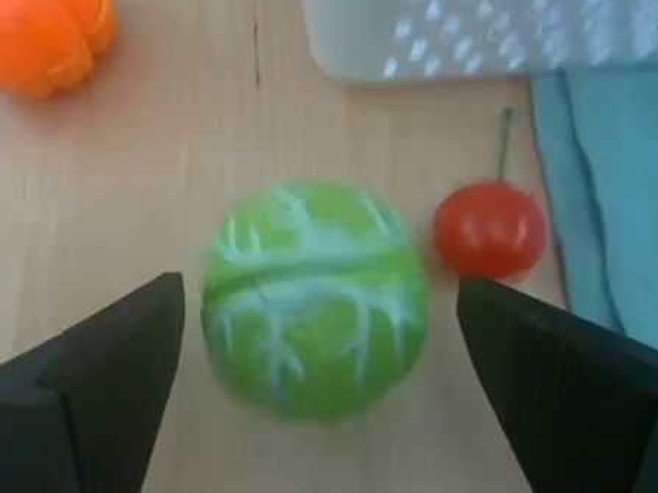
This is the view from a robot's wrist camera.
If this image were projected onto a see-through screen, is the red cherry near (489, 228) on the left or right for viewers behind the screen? Left.
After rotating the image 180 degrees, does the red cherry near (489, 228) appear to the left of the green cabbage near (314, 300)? Yes.
